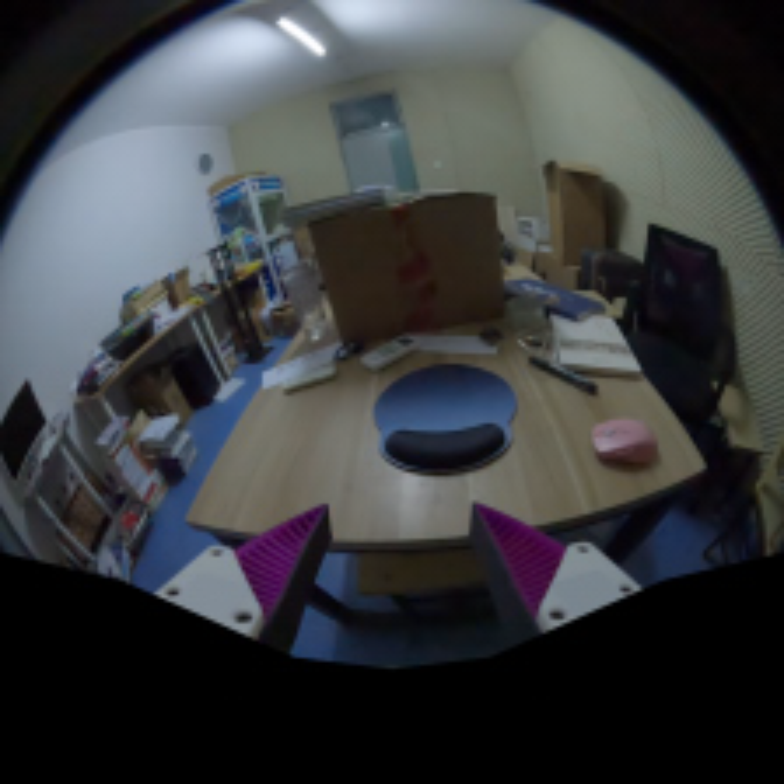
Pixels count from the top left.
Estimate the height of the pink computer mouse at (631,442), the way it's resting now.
It's 3.5 cm tall.
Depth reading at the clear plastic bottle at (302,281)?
Its depth is about 73.4 cm.
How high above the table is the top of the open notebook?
It reaches 1.6 cm.
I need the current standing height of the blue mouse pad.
It stands 2.4 cm high.
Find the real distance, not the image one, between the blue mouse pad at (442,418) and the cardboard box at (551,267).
Somewhere around 232.6 cm.
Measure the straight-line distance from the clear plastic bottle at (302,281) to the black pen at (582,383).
Roughly 67.9 cm in a straight line.
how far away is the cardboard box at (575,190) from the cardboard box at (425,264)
Just about 186.3 cm.
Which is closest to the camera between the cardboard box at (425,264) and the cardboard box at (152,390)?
The cardboard box at (425,264) is closer to the camera.
